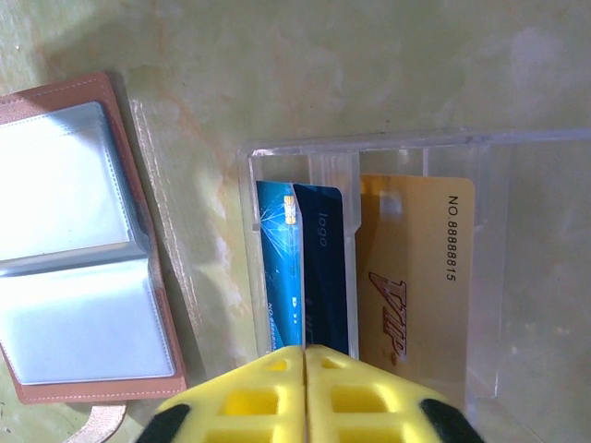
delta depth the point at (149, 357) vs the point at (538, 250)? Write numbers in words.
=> three centimetres
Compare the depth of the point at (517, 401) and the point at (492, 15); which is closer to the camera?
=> the point at (492, 15)
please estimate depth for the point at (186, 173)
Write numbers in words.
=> sixteen centimetres
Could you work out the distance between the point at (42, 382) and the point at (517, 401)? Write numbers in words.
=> twenty-four centimetres
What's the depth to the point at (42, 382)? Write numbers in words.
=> nineteen centimetres
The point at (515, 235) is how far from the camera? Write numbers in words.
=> fifteen centimetres
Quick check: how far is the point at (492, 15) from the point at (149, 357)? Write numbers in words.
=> twenty-one centimetres
